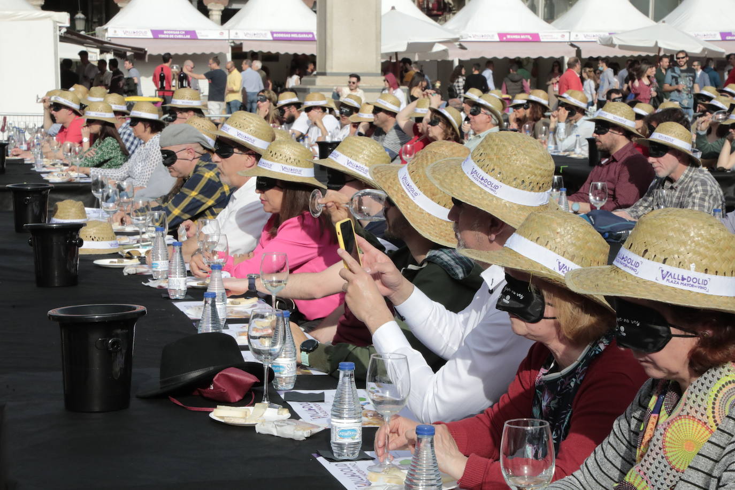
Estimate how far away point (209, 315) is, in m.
3.467
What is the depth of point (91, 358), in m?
2.553
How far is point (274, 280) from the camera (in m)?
3.477
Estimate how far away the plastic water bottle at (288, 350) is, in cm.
281.8
